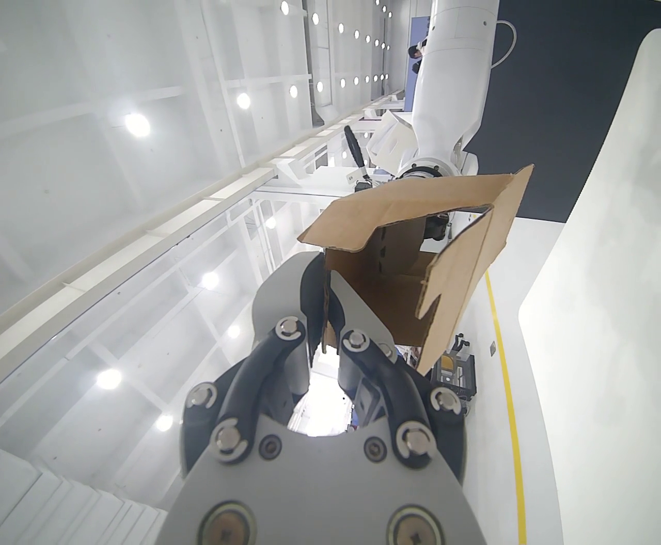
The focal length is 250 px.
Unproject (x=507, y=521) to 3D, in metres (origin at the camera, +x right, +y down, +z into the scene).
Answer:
(1.149, 1.531, 1.358)

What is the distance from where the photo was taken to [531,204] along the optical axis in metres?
0.94

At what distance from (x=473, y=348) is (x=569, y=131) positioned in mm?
2631

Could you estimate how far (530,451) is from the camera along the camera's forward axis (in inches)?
53.85

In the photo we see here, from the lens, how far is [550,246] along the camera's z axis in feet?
5.48

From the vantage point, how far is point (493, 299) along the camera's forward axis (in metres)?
2.52

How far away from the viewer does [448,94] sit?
0.30 metres

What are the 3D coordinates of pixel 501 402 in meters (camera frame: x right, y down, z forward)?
(1.416, 1.008, 1.879)

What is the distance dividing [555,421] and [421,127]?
545 mm

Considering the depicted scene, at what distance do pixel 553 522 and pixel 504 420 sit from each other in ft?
2.70

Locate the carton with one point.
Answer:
(490,243)

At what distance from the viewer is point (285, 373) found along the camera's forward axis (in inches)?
3.26

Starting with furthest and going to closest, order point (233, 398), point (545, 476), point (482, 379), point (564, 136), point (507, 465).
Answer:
point (482, 379)
point (507, 465)
point (545, 476)
point (564, 136)
point (233, 398)

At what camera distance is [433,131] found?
322mm

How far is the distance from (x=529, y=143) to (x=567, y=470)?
96.8 centimetres

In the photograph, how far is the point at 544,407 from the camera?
446 millimetres

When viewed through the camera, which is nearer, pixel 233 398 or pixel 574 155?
pixel 233 398

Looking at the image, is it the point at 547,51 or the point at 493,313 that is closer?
the point at 547,51
